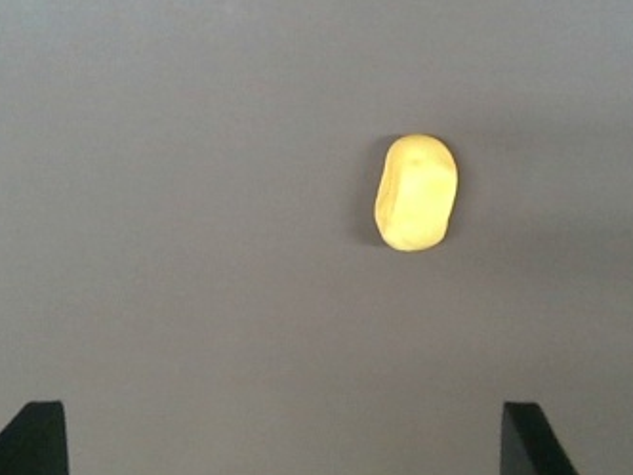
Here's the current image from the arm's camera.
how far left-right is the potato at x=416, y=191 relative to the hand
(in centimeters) Should be 7.4 cm right.
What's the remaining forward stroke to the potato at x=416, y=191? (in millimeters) Estimated 401 mm.
